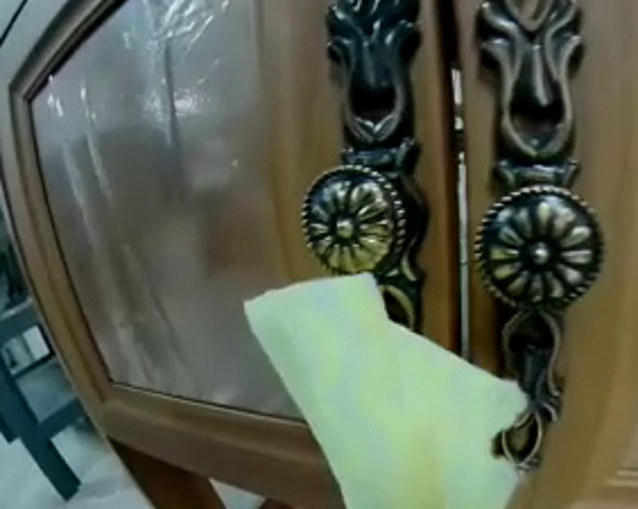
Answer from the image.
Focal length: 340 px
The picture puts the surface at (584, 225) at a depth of 63mm.
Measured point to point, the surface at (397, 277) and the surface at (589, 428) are 68mm apart.
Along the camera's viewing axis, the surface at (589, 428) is 63mm out.
